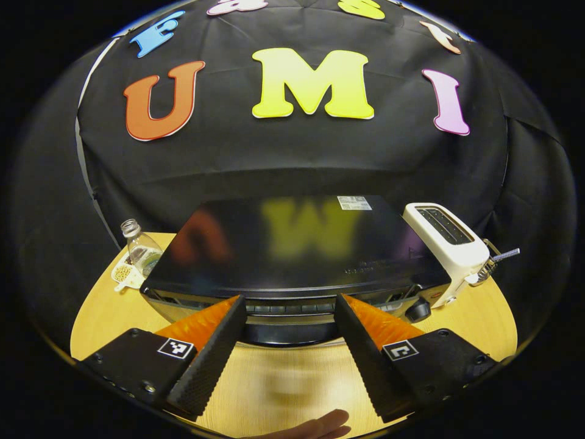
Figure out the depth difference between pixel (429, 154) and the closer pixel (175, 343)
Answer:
approx. 39 cm
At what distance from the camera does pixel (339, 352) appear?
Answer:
approx. 23 cm
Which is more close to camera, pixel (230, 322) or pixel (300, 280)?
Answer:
pixel (230, 322)
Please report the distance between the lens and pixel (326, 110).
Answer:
approx. 42 cm
